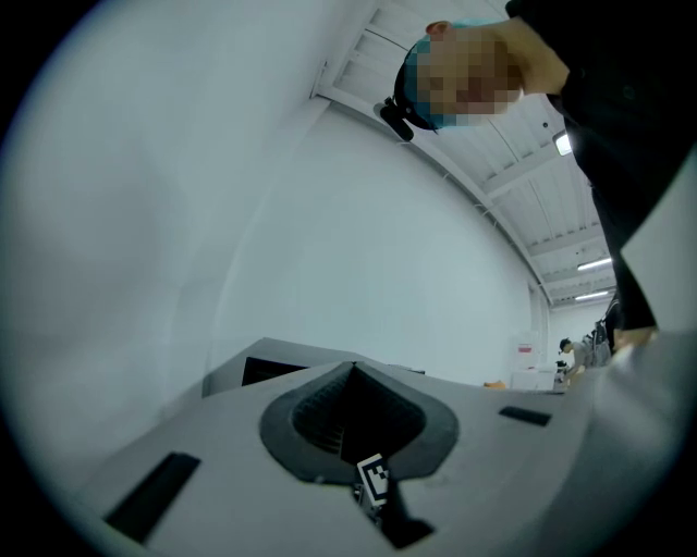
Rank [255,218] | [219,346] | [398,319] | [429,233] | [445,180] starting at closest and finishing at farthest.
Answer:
[219,346], [255,218], [398,319], [429,233], [445,180]

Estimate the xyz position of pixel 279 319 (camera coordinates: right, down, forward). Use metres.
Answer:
(-0.262, 0.155, 0.577)

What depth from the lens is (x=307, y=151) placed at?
0.78m

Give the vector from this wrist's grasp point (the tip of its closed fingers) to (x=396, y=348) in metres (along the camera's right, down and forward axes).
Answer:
(0.234, 0.309, 0.675)

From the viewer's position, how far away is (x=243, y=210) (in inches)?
22.17

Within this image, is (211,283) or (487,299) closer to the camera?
(211,283)

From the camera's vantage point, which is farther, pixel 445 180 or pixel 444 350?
pixel 445 180

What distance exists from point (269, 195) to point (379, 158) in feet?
2.80

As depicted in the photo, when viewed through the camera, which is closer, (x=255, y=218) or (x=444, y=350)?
(x=255, y=218)

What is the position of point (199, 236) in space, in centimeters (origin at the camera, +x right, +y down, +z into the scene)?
(-52.9, -14.7, 45.3)

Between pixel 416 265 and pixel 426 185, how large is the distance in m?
0.80

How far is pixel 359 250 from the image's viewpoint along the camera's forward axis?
79.6 centimetres

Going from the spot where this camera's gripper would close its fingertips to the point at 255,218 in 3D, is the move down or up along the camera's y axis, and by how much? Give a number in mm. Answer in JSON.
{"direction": "up", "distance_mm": 297}

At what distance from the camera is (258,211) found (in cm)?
60.1

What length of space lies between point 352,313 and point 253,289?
41.7cm

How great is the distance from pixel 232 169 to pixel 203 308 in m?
0.57

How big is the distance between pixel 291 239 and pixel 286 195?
22.9 cm

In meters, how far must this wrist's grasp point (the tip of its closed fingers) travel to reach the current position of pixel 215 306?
0.59

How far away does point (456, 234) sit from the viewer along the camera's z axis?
4.171 feet

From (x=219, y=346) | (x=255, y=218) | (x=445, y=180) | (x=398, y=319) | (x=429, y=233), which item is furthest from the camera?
(x=445, y=180)

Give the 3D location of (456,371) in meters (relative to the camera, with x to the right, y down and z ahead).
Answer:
(0.775, 0.678, 0.970)

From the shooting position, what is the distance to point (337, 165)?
848 millimetres

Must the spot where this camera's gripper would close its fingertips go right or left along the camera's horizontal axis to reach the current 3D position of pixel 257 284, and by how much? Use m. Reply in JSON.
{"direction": "left", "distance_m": 0.349}

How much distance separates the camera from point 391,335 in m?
0.79

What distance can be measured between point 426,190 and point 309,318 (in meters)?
1.31

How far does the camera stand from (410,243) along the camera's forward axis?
970 millimetres

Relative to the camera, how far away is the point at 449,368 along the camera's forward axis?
3.081 feet
